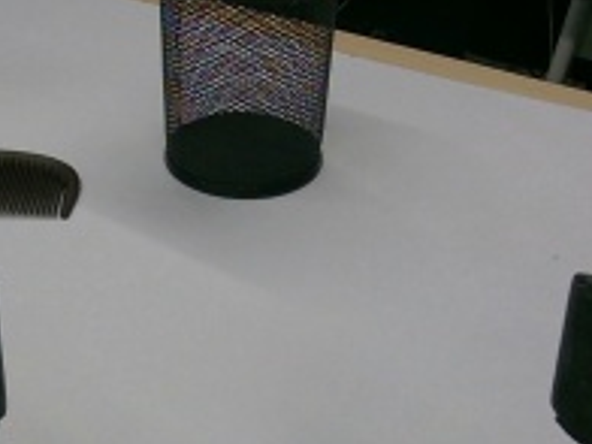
<question>Out of point [448, 113] and point [206, 234], which is closer in?</question>
<answer>Point [206, 234].</answer>
<question>I'd like the distance from the camera to point [430, 58].</question>
<answer>54.7 cm.</answer>
<question>What's the distance from my viewpoint to point [421, 197]?</question>
<answer>33.3 cm.</answer>
<question>depth from camera for point [330, 161]</question>
<answer>35.7 cm.</answer>
<question>Estimate the distance between the camera and point [524, 333].</question>
<answer>25.9 cm.</answer>
<question>Estimate the camera's range to point [548, 424].</question>
<answer>22.3 cm.</answer>
